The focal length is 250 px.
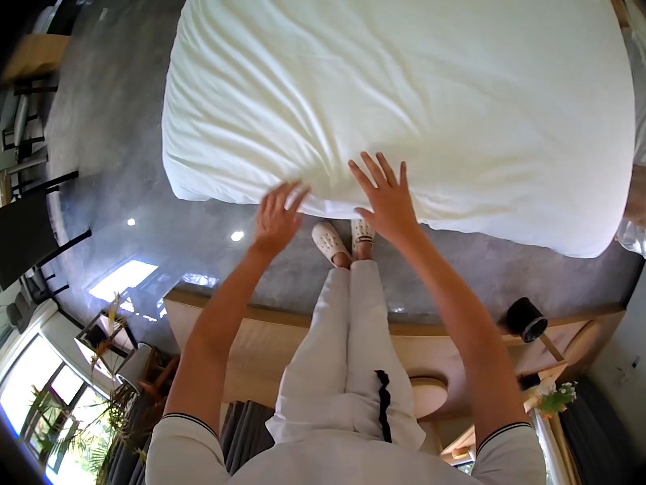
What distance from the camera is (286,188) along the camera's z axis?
0.513 m

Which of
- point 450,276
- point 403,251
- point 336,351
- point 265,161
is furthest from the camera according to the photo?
point 336,351

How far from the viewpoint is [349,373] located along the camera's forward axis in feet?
2.132

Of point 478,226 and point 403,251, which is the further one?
point 478,226

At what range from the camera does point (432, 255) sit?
403 mm

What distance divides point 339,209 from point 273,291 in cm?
85.4

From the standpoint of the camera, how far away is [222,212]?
121.5 cm

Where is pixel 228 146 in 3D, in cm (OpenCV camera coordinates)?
(-22.8, -22.6, 52.8)

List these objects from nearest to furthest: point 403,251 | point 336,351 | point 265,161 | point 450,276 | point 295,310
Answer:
point 450,276 < point 403,251 < point 265,161 < point 336,351 < point 295,310

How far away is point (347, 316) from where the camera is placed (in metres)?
0.854

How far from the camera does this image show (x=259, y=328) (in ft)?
4.374

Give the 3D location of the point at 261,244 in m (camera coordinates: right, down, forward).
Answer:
(-0.125, 0.004, 0.495)

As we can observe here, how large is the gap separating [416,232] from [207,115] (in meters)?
0.568

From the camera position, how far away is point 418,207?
0.552 meters

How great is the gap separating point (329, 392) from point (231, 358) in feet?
3.933

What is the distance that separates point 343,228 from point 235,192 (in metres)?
0.656

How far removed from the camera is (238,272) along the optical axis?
451 millimetres

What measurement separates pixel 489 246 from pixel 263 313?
1.377m

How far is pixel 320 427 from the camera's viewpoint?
44.7cm

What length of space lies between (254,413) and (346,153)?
1933mm

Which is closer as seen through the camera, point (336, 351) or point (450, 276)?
point (450, 276)

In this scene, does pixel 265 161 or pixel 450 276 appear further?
pixel 265 161

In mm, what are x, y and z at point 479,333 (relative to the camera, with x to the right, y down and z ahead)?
(236, 141, 303)
